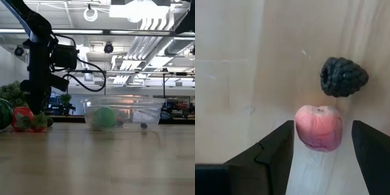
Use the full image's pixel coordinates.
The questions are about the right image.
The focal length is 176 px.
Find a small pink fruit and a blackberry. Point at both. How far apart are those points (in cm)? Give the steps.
Small pink fruit: at (319, 127), depth ≈ 10.5 cm
Blackberry: at (343, 77), depth ≈ 9.8 cm
Difference in the image plane ≈ 3.2 cm
Depth difference = 10.5 - 9.8 = 0.7 cm
Straight-line distance = sqrt(difference in the image plane^2 + depth difference^2) = sqrt(3.2^2 + 0.7^2) = 3.3 cm
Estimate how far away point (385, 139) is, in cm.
7.8
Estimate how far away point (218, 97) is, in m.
0.122
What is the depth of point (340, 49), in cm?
10.8
